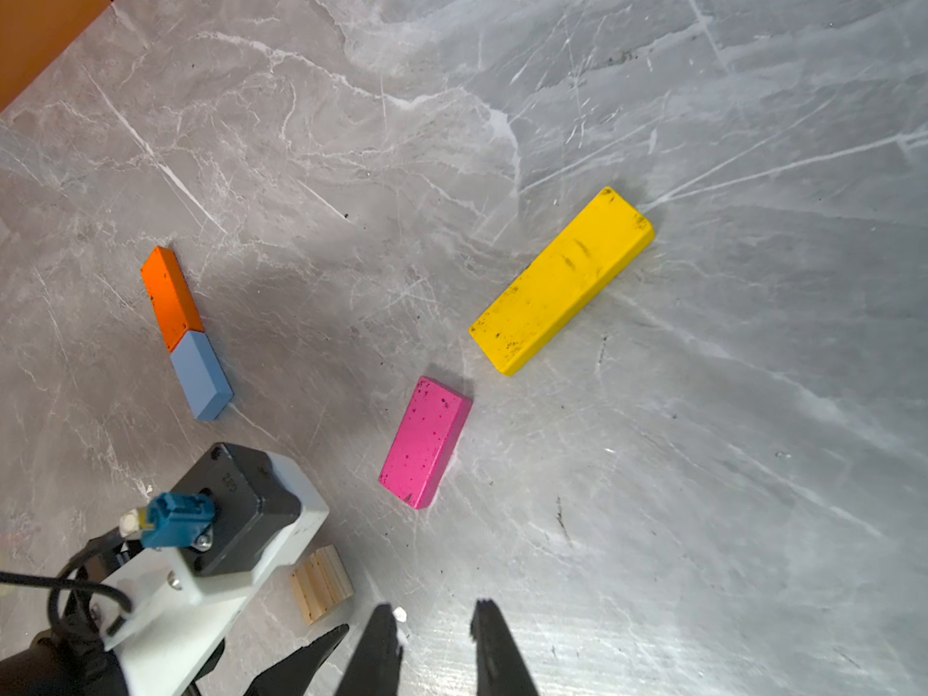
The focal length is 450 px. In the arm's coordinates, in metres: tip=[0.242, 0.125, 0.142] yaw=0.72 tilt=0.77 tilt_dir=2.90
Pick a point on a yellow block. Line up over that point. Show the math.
Yellow block: pixel (607, 234)
Going straight down, the gripper lands at: (574, 529)
Error right in the picture ≈ 0.022 m
Error up in the picture ≈ 0.123 m
Picture right, in the arm's axes = (cos(yaw), sin(yaw)) = (cos(0.72), sin(0.72)) = (0.752, 0.659)
Picture up, in the arm's axes = (-sin(yaw), cos(yaw)) = (-0.659, 0.752)
Move = error right × picture right + error up × picture up = 0.022 × (0.752, 0.659) + 0.123 × (-0.659, 0.752) = (-0.065, 0.107) m
Goal = tip + move = (0.242, 0.125) + (-0.065, 0.107) = (0.177, 0.232) m
Distance to move = √((-0.065)² + 0.107²) = 0.125 m
Lined up already (within 0.02 m)? 0.125 ≥ 0.02, so no
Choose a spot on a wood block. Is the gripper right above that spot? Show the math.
Wood block: pixel (319, 580)
Going straight down, the gripper lands at: (574, 529)
Error right in the picture ≈ -0.142 m
Error up in the picture ≈ -0.038 m
Picture right, in the arm's axes = (cos(yaw), sin(yaw)) = (cos(0.72), sin(0.72)) = (0.752, 0.659)
Picture up, in the arm's axes = (-sin(yaw), cos(yaw)) = (-0.659, 0.752)
Move = error right × picture right + error up × picture up = -0.142 × (0.752, 0.659) + (-0.038) × (-0.659, 0.752) = (-0.082, -0.122) m
Goal = tip + move = (0.242, 0.125) + (-0.082, -0.122) = (0.160, 0.003) m
Distance to move = √((-0.082)² + (-0.122)²) = 0.147 m
Lined up (within 0.02 m)? 0.147 ≥ 0.02, so no
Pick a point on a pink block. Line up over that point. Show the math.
Pink block: pixel (439, 409)
Going straight down, the gripper lands at: (574, 529)
Error right in the picture ≈ -0.064 m
Error up in the picture ≈ 0.052 m
Picture right, in the arm's axes = (cos(yaw), sin(yaw)) = (cos(0.72), sin(0.72)) = (0.752, 0.659)
Picture up, in the arm's axes = (-sin(yaw), cos(yaw)) = (-0.659, 0.752)
Move = error right × picture right + error up × picture up = -0.064 × (0.752, 0.659) + 0.052 × (-0.659, 0.752) = (-0.082, -0.003) m
Goal = tip + move = (0.242, 0.125) + (-0.082, -0.003) = (0.160, 0.122) m
Distance to move = √((-0.082)² + (-0.003)²) = 0.082 m
Lined up already (within 0.02 m)? 0.082 ≥ 0.02, so no
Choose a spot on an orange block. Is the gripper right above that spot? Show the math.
Orange block: pixel (164, 278)
Going straight down, the gripper lands at: (574, 529)
Error right in the picture ≈ -0.319 m
Error up in the picture ≈ 0.158 m
Picture right, in the arm's axes = (cos(yaw), sin(yaw)) = (cos(0.72), sin(0.72)) = (0.752, 0.659)
Picture up, in the arm's axes = (-sin(yaw), cos(yaw)) = (-0.659, 0.752)
Move = error right × picture right + error up × picture up = -0.319 × (0.752, 0.659) + 0.158 × (-0.659, 0.752) = (-0.344, -0.091) m
Goal = tip + move = (0.242, 0.125) + (-0.344, -0.091) = (-0.102, 0.034) m
Distance to move = √((-0.344)² + (-0.091)²) = 0.356 m
Lined up (within 0.02 m)? 0.356 ≥ 0.02, so no
